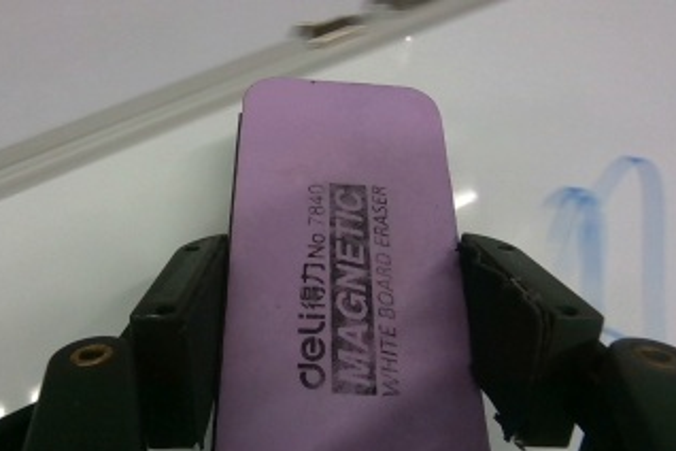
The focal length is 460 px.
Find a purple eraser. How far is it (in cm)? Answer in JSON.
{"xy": [351, 430], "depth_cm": 7.6}
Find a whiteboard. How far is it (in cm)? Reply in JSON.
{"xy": [589, 92], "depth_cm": 15.8}
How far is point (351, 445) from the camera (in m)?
0.075
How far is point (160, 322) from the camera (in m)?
0.067
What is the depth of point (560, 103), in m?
0.156
